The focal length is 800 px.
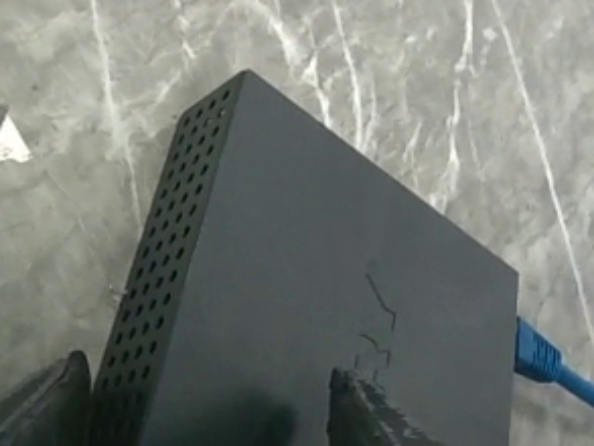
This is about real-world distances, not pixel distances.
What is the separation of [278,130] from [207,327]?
0.049m

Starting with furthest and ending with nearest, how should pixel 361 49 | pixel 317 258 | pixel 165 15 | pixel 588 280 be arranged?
pixel 588 280, pixel 361 49, pixel 165 15, pixel 317 258

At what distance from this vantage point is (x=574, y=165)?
1.051 ft

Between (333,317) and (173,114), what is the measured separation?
0.062 meters

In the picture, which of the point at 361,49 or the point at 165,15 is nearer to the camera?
the point at 165,15

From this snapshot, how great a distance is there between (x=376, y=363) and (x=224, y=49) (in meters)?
0.090

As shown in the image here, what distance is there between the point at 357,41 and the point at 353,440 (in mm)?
152

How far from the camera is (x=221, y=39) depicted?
0.206 metres

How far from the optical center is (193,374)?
5.37 inches

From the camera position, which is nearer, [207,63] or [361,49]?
[207,63]

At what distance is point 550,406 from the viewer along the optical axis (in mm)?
260

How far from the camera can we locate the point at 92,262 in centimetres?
16.0

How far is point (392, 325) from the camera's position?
6.96 inches

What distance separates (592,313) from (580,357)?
0.022 metres

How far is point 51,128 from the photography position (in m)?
0.164

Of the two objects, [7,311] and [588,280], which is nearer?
[7,311]

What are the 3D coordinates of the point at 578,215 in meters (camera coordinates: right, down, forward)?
(0.107, -0.002, 0.311)

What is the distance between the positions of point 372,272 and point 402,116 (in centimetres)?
8.7

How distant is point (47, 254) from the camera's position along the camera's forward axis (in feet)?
0.505

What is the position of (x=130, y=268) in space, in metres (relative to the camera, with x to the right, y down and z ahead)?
(-0.035, 0.010, 0.164)

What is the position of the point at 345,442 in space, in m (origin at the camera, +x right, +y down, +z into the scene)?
(0.008, 0.037, 0.132)

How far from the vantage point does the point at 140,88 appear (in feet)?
0.601

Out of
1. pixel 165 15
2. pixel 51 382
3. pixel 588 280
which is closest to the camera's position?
pixel 51 382
